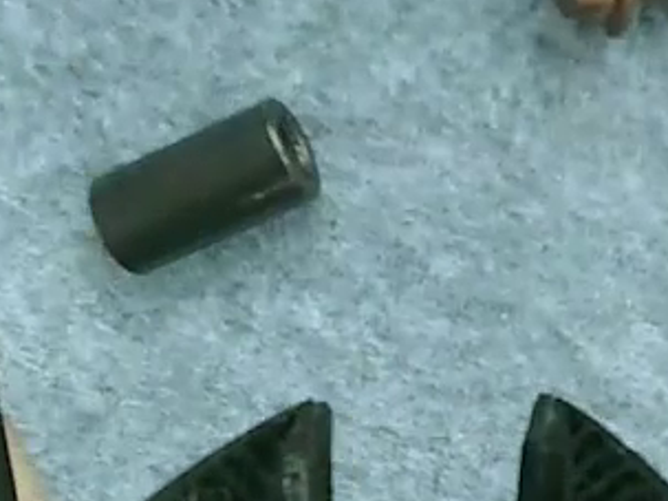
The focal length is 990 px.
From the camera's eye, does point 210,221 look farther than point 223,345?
No

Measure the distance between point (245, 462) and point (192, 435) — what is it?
0.076 meters

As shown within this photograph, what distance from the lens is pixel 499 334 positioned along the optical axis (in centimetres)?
17.3

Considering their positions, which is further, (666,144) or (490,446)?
(490,446)

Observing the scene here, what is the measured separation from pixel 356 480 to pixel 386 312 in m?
0.034

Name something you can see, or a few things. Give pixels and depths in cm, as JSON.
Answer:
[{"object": "dark sleeve", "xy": [206, 182], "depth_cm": 15.6}]

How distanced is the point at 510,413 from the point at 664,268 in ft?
0.125

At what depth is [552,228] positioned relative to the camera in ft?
0.545

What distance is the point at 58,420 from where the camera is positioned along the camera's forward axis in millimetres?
191

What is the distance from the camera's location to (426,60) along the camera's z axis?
0.160 meters

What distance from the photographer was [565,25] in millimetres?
156

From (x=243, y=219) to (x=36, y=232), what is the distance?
0.043m

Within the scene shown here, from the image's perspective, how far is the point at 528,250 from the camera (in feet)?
0.550

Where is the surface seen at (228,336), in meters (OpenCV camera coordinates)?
(-0.019, 0.015, 0.181)

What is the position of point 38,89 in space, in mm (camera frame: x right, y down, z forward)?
(-49, -27, 171)

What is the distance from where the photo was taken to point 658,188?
0.529 ft

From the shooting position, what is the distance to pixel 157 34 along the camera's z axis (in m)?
0.165
